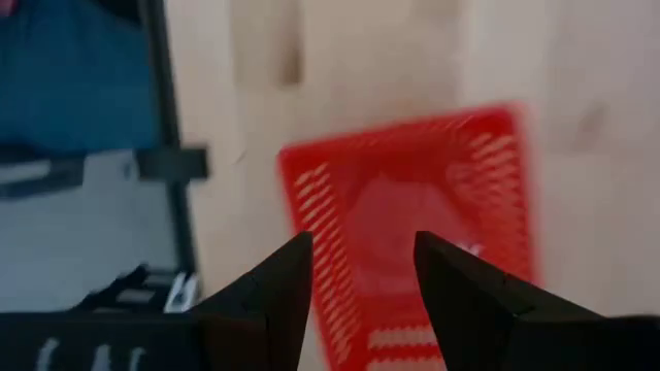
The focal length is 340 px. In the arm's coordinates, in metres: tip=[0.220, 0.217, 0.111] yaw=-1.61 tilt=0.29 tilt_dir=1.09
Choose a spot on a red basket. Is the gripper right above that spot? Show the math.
Red basket: pixel (425, 174)
Where the gripper would land: (392, 177)
Gap right in the image ≈ 0.021 m
Gap up in the image ≈ 0.003 m
Image right, in the arm's axes = (cos(yaw), sin(yaw)) = (cos(-1.61), sin(-1.61)) = (-0.039, -0.999)
Image up, in the arm's axes = (-sin(yaw), cos(yaw)) = (0.999, -0.039)
Move = gap right × image right + gap up × image up = 0.021 × (-0.039, -0.999) + 0.003 × (0.999, -0.039) = (0.002, -0.021) m
Target = tip + move = (0.220, 0.217) + (0.002, -0.021) = (0.222, 0.196) m
Length of the move = √(0.002² + (-0.021)²) = 0.021 m
Lined up (within 0.02 m)? 0.021 ≥ 0.02, so no
